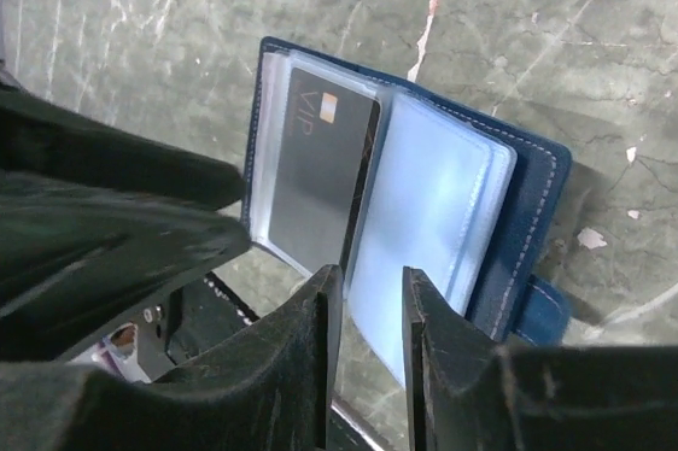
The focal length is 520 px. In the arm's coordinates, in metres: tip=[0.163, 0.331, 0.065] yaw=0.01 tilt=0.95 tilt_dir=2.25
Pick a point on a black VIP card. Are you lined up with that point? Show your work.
Black VIP card: pixel (331, 126)
Spot straight below the gripper: (456, 252)
Gap right in the image ≈ -0.068 m
Gap up in the image ≈ 0.042 m
Image right, in the arm's axes = (cos(yaw), sin(yaw)) = (cos(0.01), sin(0.01)) = (1.000, 0.010)
Image up, in the arm's axes = (-sin(yaw), cos(yaw)) = (-0.010, 1.000)
Move = gap right * image right + gap up * image up = -0.068 * (1.000, 0.010) + 0.042 * (-0.010, 1.000) = (-0.068, 0.041) m
Goal = tip + move = (0.163, 0.331) + (-0.068, 0.041) = (0.095, 0.372) m
Distance to move = sqrt((-0.068)^2 + 0.041^2) = 0.079 m
Lined up (within 0.02 m)? 0.079 >= 0.02, so no
